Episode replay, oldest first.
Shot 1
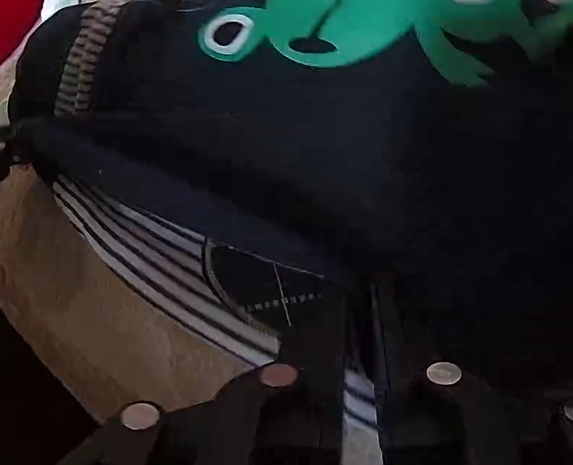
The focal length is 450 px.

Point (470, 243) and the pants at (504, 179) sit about 0.018 m from each other.
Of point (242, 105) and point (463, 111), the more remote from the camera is point (242, 105).
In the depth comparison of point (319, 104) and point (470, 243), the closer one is point (470, 243).
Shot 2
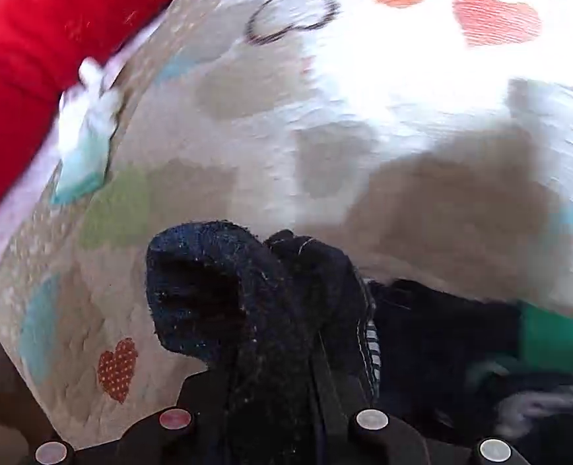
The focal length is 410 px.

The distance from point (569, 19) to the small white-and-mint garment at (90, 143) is 0.467 m.
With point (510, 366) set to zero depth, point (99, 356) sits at 0.116 m.
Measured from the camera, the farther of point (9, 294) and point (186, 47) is point (186, 47).
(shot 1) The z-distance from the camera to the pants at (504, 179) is 0.100 m.
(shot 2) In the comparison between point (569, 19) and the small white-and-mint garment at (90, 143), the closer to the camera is point (569, 19).
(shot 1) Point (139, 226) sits 0.168 m from the camera.
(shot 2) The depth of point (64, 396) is 0.268 m.
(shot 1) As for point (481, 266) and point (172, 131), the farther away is point (172, 131).
